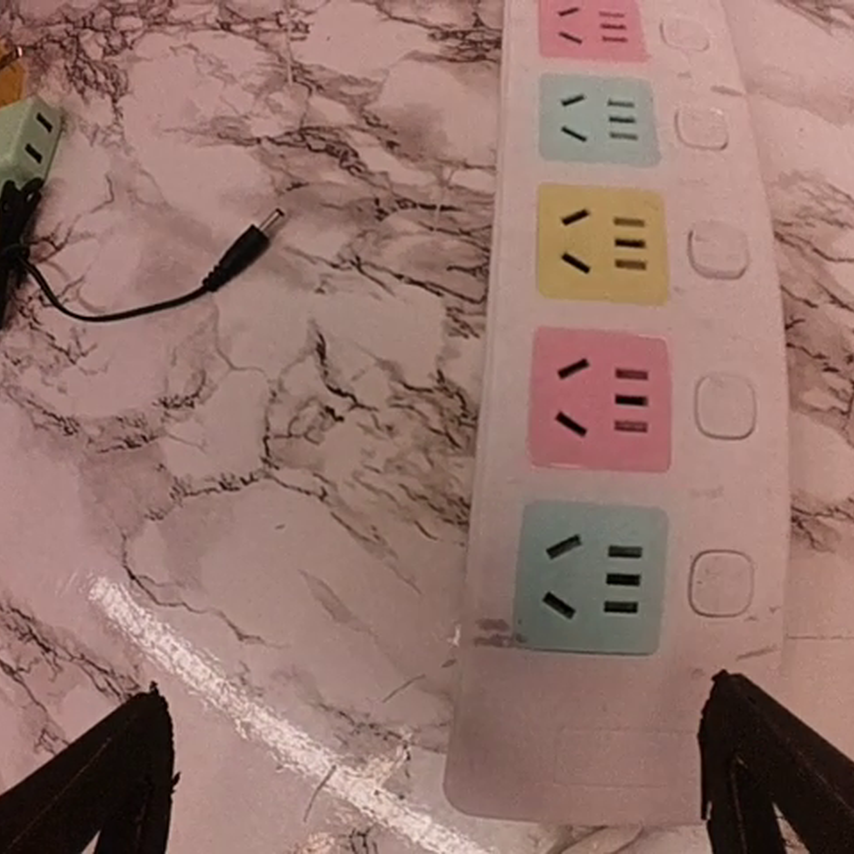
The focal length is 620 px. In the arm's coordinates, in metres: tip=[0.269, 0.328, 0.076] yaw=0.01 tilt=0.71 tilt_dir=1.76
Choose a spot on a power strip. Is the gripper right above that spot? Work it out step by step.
Power strip: pixel (627, 550)
Spot straight below the gripper: (456, 689)
Offset right in the image: about 0.039 m
Offset up in the image: about 0.031 m
Image right, in the arm's axes = (cos(yaw), sin(yaw)) = (cos(0.01), sin(0.01)) = (1.000, 0.010)
Image up, in the arm's axes = (-sin(yaw), cos(yaw)) = (-0.010, 1.000)
Move = offset right * image right + offset up * image up = 0.039 * (1.000, 0.010) + 0.031 * (-0.010, 1.000) = (0.039, 0.031) m
Target = tip + move = (0.269, 0.328) + (0.039, 0.031) = (0.308, 0.359) m
Length of the move = sqrt(0.039^2 + 0.031^2) = 0.050 m
Lined up (within 0.02 m)? 0.050 >= 0.02, so no
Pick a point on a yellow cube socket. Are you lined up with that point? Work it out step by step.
Yellow cube socket: pixel (604, 249)
Spot straight below the gripper: (456, 689)
Offset right in the image: about 0.040 m
Offset up in the image: about 0.106 m
Image right, in the arm's axes = (cos(yaw), sin(yaw)) = (cos(0.01), sin(0.01)) = (1.000, 0.010)
Image up, in the arm's axes = (-sin(yaw), cos(yaw)) = (-0.010, 1.000)
Move = offset right * image right + offset up * image up = 0.040 * (1.000, 0.010) + 0.106 * (-0.010, 1.000) = (0.039, 0.106) m
Target = tip + move = (0.269, 0.328) + (0.039, 0.106) = (0.308, 0.434) m
Length of the move = sqrt(0.039^2 + 0.106^2) = 0.113 m
Lined up (within 0.02 m)? 0.113 >= 0.02, so no
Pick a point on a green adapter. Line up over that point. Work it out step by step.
Green adapter: pixel (9, 146)
Spot straight below the gripper: (456, 689)
Offset right in the image: about -0.186 m
Offset up in the image: about 0.194 m
Image right, in the arm's axes = (cos(yaw), sin(yaw)) = (cos(0.01), sin(0.01)) = (1.000, 0.010)
Image up, in the arm's axes = (-sin(yaw), cos(yaw)) = (-0.010, 1.000)
Move = offset right * image right + offset up * image up = -0.186 * (1.000, 0.010) + 0.194 * (-0.010, 1.000) = (-0.188, 0.192) m
Target = tip + move = (0.269, 0.328) + (-0.188, 0.192) = (0.081, 0.520) m
Length of the move = sqrt((-0.188)^2 + 0.192^2) = 0.269 m
Lined up before the move (within 0.02 m)? 0.269 >= 0.02, so no
